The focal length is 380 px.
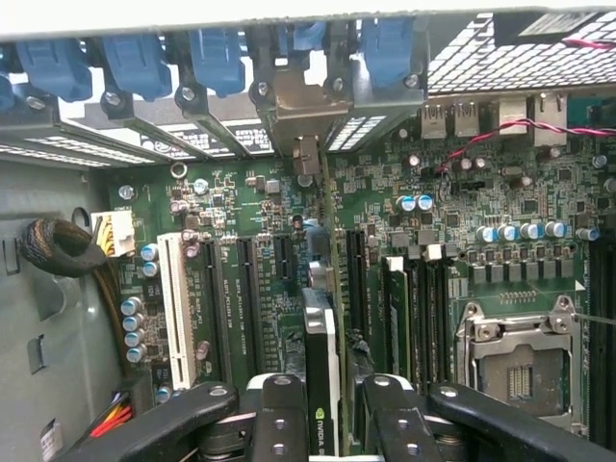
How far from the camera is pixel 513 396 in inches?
8.91

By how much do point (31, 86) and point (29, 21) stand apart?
0.150 ft

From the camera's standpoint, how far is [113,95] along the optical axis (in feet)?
0.331

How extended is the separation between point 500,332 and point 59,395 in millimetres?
232

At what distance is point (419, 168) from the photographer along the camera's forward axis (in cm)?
21.5

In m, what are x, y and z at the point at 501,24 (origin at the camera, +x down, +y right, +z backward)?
(-0.046, 0.043, -0.082)

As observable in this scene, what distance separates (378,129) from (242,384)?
164mm

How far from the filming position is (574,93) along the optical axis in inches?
7.35

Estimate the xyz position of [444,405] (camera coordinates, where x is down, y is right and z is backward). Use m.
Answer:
(0.043, 0.034, -0.095)

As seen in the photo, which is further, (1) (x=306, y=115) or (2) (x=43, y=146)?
(2) (x=43, y=146)

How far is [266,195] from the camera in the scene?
8.44 inches

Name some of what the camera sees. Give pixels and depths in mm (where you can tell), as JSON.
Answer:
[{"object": "gpu", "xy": [323, 385]}, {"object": "motherboard", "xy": [462, 192], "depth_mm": 216}]

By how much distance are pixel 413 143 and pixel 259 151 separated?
3.37 inches

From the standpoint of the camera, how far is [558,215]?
22.0 cm

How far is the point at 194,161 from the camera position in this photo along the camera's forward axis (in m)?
0.211

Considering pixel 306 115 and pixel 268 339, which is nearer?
pixel 306 115

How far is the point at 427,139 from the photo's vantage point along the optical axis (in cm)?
21.1

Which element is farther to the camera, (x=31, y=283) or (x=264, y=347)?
(x=264, y=347)
